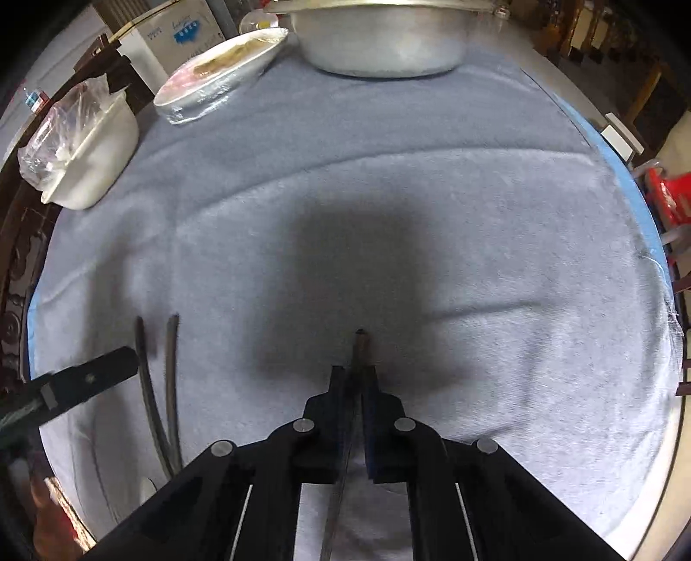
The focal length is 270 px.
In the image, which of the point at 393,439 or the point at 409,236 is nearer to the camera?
the point at 393,439

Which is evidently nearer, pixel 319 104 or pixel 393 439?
pixel 393 439

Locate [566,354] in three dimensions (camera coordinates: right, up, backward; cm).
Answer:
(12.5, -2.9, -11.3)

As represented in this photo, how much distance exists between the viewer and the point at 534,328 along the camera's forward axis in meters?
0.120

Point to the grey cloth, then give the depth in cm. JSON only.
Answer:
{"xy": [475, 215], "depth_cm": 13.8}

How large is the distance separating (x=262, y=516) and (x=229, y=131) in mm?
264

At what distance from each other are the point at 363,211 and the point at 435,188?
47 millimetres

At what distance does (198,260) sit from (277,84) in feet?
0.669

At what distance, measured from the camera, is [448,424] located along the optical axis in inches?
4.56

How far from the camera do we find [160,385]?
0.454 ft

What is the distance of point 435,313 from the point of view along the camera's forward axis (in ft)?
0.423

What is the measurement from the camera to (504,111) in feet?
0.516

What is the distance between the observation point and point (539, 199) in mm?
135

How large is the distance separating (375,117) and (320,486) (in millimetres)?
246

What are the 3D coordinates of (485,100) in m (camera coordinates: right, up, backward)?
(0.122, 0.183, -0.162)

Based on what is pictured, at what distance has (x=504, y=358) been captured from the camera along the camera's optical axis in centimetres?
11.9

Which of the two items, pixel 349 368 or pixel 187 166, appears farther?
pixel 187 166

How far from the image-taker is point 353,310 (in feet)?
0.441
